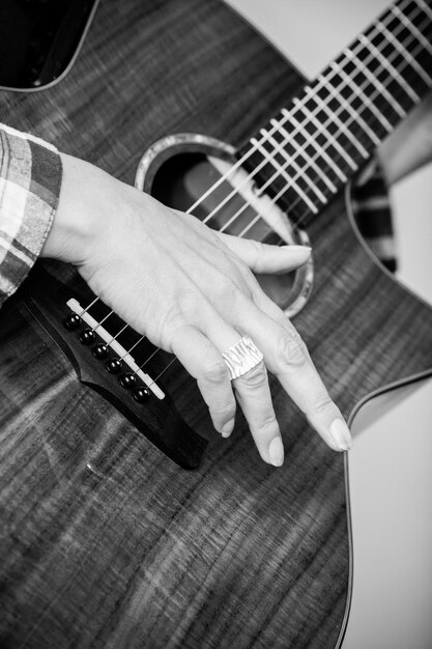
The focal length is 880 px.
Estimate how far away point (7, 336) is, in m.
0.457
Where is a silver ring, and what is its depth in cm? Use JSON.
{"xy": [241, 357], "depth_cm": 45.4}
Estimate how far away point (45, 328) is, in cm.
46.4
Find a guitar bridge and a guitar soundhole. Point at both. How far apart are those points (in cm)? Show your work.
Guitar bridge: at (112, 366), depth ≈ 46.6 cm
Guitar soundhole: at (225, 205), depth ≈ 55.3 cm
Gap in the image plane ≈ 11.4 cm
Depth gap = 55.3 - 46.6 = 8.7 cm
Distance = √(gap in the image plane² + depth gap²) = √(11.4² + 8.7²) = 14.3 cm
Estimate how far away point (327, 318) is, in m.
0.563
